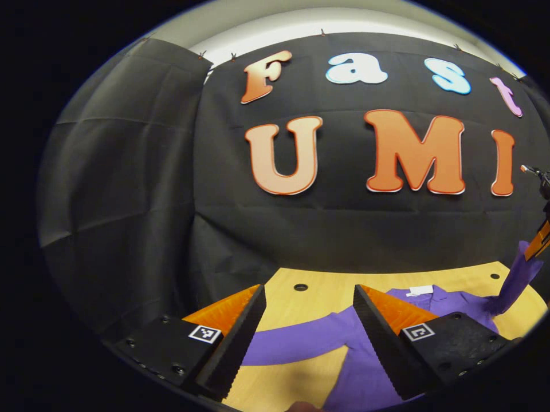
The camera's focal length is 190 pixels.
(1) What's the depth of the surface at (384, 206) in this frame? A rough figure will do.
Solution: 57 centimetres
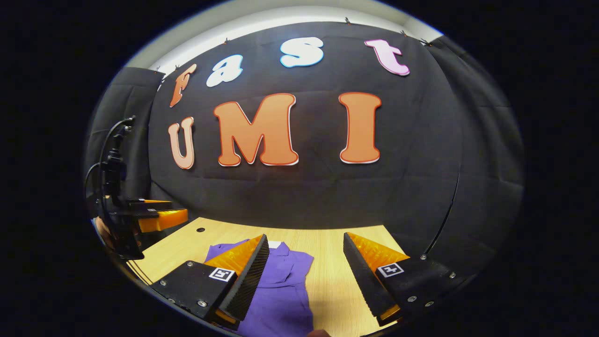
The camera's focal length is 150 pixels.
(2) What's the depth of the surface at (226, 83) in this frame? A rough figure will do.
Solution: 52 centimetres
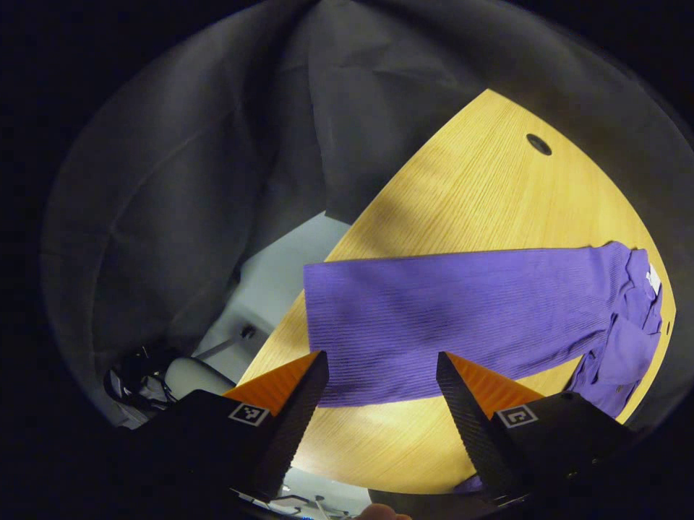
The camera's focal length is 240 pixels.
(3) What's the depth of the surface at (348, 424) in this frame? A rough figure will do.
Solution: 16 centimetres
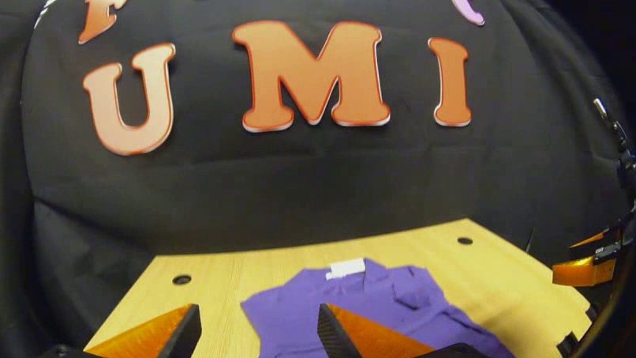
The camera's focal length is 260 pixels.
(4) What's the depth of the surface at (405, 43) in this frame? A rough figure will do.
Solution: 60 centimetres
